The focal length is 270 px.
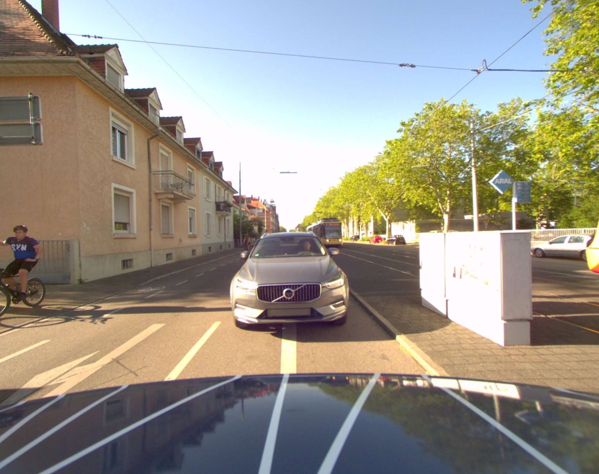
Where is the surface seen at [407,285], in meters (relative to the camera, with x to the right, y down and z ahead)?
(3.17, 1.44, 8.15)

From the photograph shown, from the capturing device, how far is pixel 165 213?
1587cm

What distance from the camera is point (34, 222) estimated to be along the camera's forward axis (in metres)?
8.78

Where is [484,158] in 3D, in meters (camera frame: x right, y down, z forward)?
(18.37, -7.84, 27.87)

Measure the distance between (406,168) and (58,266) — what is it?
33.2m

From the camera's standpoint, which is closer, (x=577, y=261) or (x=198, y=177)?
(x=577, y=261)

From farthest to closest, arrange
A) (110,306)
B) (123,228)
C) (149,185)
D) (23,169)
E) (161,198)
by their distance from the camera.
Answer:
(161,198)
(149,185)
(123,228)
(23,169)
(110,306)

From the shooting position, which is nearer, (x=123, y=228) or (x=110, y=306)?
(x=110, y=306)

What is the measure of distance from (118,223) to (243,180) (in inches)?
1066

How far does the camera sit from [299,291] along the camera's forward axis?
149 inches

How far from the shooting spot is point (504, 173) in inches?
968

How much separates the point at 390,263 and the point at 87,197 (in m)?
13.4

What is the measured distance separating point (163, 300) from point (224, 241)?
22445 mm

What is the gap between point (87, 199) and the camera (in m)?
9.35

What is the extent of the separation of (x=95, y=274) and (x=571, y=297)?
14146 millimetres

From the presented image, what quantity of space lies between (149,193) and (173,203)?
2.95m

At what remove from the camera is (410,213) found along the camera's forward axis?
65717 millimetres

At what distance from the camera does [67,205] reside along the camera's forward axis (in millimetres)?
8857

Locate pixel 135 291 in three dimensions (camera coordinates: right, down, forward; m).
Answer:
(-5.57, 1.85, 8.79)

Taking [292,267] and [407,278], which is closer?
[292,267]

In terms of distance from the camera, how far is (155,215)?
14177 millimetres

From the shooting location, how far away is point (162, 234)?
50.6ft

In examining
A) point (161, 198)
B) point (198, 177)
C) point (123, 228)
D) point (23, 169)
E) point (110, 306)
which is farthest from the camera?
point (198, 177)
